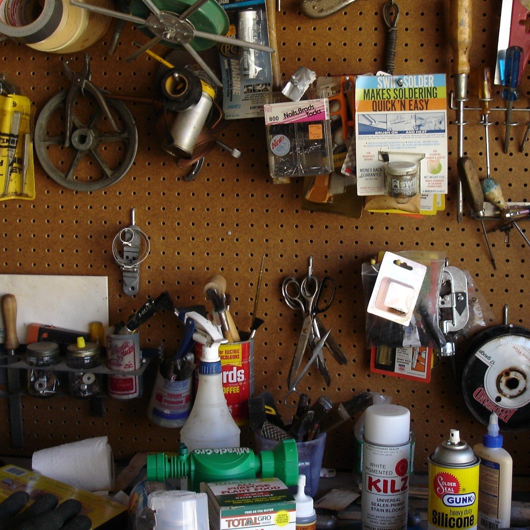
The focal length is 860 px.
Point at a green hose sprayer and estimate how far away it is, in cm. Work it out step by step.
Pixel: (226, 464)
Endpoints: (148, 467), (296, 462)
Size in the image = sqrt((296 - 148)**2 + (467 - 462)**2) = 148 px
Actual size ~ 20.6 cm
Distance = focal length * actual size / size in the image = 860 * 20.6 / 148 = 119.7 cm
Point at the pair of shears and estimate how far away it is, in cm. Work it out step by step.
Pixel: (308, 311)
Endpoints: (291, 388), (311, 256)
Size in the image = sqrt((311 - 291)**2 + (388 - 256)**2) = 134 px
Actual size ~ 22.2 cm
Distance = focal length * actual size / size in the image = 860 * 22.2 / 134 = 142.5 cm
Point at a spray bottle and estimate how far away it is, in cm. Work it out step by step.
Pixel: (209, 395)
Endpoints: (200, 315), (212, 448)
Size in the image = sqrt((212 - 200)**2 + (448 - 315)**2) = 134 px
Actual size ~ 20.7 cm
Distance = focal length * actual size / size in the image = 860 * 20.7 / 134 = 132.9 cm
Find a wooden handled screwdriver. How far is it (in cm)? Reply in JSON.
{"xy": [461, 71], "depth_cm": 136.2}
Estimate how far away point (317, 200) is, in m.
1.40
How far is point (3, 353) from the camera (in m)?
1.50
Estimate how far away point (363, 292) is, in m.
1.43
